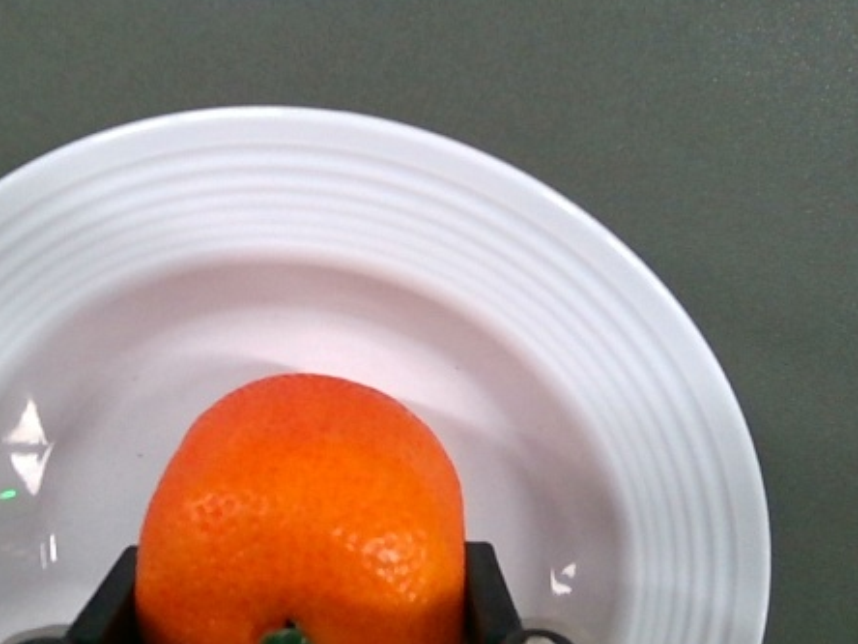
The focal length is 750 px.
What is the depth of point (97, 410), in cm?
18.1
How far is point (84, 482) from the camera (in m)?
0.187
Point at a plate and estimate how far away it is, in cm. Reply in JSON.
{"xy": [165, 262], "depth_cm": 16.3}
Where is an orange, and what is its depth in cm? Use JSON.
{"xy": [302, 546], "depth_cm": 12.8}
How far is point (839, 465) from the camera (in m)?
0.189
